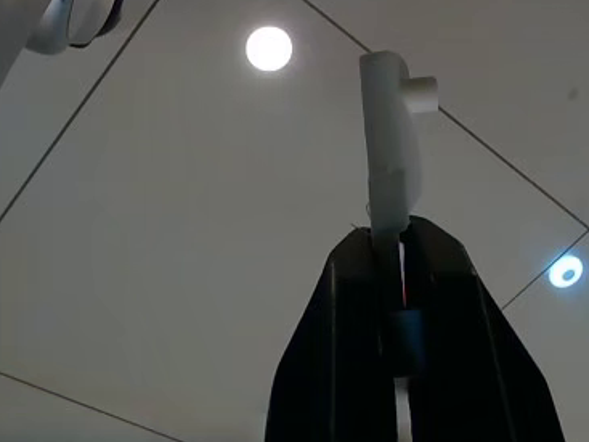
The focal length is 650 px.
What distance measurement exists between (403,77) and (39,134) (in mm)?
593

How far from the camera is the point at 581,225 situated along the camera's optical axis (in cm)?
76.9

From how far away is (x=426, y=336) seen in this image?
0.263 ft

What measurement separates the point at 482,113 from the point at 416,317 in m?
0.632

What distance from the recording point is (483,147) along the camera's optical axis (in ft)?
2.284

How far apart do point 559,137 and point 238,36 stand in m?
0.375

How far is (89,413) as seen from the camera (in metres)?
0.855

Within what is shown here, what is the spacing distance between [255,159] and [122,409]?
387 mm

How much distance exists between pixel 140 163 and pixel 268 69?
163mm

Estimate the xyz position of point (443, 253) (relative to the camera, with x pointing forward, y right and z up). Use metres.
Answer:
(0.088, 0.020, -0.004)

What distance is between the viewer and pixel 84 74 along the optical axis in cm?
61.1

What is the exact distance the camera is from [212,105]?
0.635m

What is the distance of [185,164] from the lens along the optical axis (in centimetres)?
66.7

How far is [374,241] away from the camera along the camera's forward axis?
0.095m

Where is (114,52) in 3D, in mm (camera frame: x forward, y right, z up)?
(602, -168, 158)

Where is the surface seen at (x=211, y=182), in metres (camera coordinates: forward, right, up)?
(0.679, -0.086, 0.041)

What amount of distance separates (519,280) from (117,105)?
0.512 meters

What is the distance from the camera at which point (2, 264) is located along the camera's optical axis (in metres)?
0.718
